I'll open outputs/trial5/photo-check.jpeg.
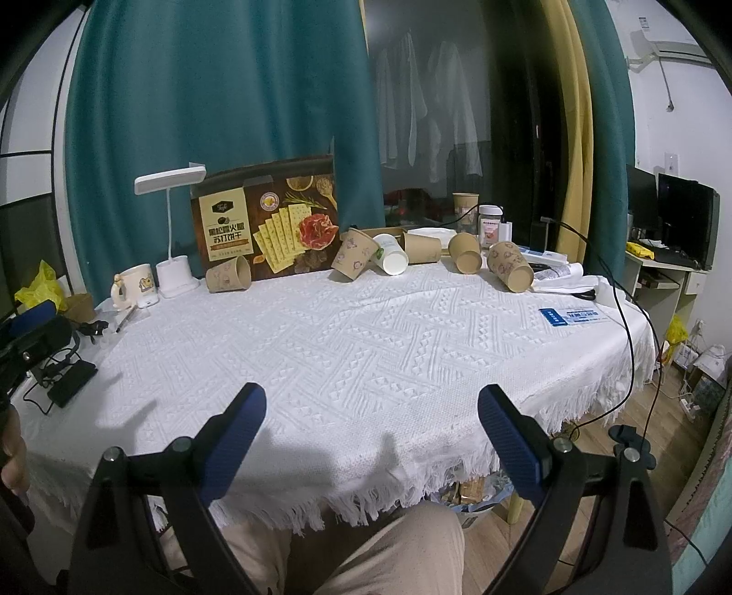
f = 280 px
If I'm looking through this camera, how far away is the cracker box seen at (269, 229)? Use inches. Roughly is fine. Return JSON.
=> {"value_in": 23}
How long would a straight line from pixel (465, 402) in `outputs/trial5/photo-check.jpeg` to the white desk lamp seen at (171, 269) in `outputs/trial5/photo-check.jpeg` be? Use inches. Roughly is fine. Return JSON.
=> {"value_in": 27}
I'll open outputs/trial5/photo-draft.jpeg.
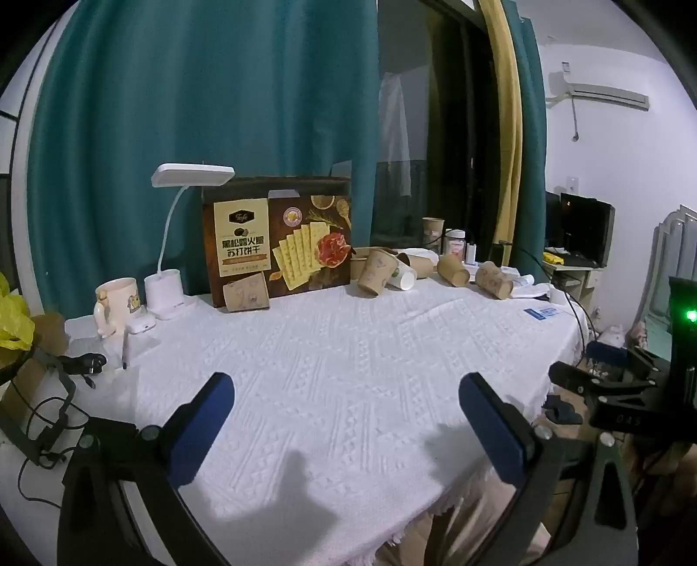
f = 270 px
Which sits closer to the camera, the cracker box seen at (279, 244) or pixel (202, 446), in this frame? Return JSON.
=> {"value": "pixel (202, 446)"}
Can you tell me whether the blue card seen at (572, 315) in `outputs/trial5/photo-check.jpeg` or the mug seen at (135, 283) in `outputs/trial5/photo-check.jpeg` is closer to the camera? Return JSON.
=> {"value": "blue card"}
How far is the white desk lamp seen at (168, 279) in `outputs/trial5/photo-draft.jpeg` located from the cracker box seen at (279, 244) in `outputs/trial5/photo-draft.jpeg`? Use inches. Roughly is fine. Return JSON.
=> {"value_in": 10}
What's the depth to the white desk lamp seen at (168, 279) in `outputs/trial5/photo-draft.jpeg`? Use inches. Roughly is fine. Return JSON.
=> {"value_in": 19}
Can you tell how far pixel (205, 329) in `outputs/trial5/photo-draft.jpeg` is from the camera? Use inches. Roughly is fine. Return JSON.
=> {"value_in": 17}
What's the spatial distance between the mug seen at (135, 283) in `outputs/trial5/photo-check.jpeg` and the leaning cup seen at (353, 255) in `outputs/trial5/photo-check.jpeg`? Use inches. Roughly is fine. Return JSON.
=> {"value_in": 21}
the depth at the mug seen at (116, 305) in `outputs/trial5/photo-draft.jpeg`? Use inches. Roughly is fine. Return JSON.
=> {"value_in": 15}
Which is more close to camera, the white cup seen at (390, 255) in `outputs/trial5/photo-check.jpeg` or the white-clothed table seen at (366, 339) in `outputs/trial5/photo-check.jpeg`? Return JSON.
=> {"value": "white-clothed table"}
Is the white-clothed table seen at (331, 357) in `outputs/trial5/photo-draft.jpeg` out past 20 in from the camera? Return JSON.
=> {"value": false}
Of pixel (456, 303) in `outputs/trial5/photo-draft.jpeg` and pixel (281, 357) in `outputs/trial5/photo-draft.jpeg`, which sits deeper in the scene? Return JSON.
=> {"value": "pixel (456, 303) in `outputs/trial5/photo-draft.jpeg`"}
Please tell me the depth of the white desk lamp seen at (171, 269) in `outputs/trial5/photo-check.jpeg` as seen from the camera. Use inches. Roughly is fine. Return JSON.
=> {"value_in": 22}
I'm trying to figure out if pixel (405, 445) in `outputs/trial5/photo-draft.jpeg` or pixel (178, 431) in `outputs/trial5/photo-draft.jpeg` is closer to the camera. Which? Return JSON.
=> {"value": "pixel (178, 431) in `outputs/trial5/photo-draft.jpeg`"}
